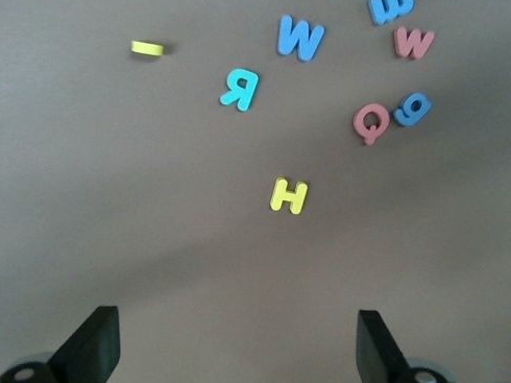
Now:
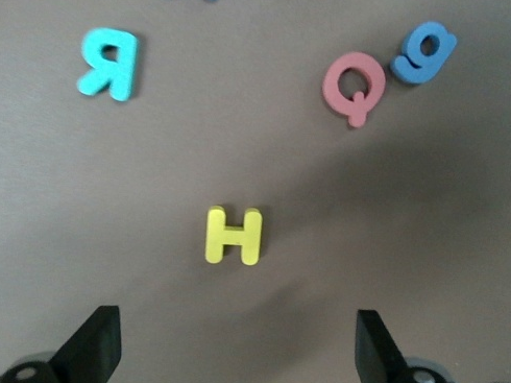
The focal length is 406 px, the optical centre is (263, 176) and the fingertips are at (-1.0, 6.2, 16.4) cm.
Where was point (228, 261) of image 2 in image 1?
[283, 210]
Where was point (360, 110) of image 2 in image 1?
[372, 135]
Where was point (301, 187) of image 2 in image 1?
[332, 173]
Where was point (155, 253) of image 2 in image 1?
[242, 199]
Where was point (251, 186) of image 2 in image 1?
[303, 168]
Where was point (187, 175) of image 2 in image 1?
[268, 157]
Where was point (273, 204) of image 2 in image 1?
[314, 180]
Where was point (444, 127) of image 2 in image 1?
[416, 151]
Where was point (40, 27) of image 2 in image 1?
[204, 62]
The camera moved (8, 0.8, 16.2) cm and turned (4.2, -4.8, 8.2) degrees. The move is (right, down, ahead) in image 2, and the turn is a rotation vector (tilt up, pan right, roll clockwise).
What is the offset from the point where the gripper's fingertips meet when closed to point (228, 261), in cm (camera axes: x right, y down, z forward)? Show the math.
Match in image 1: (283, 210)
Lens distortion: small
With the camera's turn undone = (283, 210) rotated by (-4.2, 4.8, -8.2) degrees = (324, 235)
Disparity in x = 324 − 228 = 96 px
Pixels from centre = 324 − 263 = 61 px
Depth = (focal length × move right − pixels from centre × move ahead) / disparity = (406 × 8 − 61 × 16.2) / 96 = (3248 − 988.2) / 96 = 2259.8 / 96 = 23.5 cm
Right of the camera = (x − centre x) × depth / focal length = (228 − 263) × 23.5 / 406 = -2.0 cm
Down from the camera = (y − centre y) × depth / focal length = (261 − 176) × 23.5 / 406 = 4.9 cm
From the fingertips = (right, down, depth) − fingertips = (-2.0, 4.9, 23.5) − (-1.0, 6.2, 16.4) = (-1.0, -1.3, 7.1) cm
Between the fingers? no
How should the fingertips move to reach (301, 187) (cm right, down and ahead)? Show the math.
Match in image 1: (332, 173)
Lens distortion: small
With the camera's turn undone = (332, 173) rotated by (-4.2, 4.8, -8.2) degrees = (369, 190)
Disparity in x = 369 − 301 = 68 px
Pixels from centre = 369 − 263 = 106 px
Depth = (focal length × move right − pixels from centre × move ahead) / disparity = (406 × 8 − 106 × 16.2) / 68 = (3248 − 1717.2) / 68 = 1530.8 / 68 = 22.5 cm
Right of the camera = (x − centre x) × depth / focal length = (301 − 263) × 22.5 / 406 = 2.1 cm
Down from the camera = (y − centre y) × depth / focal length = (187 − 176) × 22.5 / 406 = 0.6 cm
From the fingertips = (right, down, depth) − fingertips = (2.1, 0.6, 22.5) − (-1.0, 6.2, 16.4) = (3.1, -5.6, 6.1) cm
Between the fingers? no
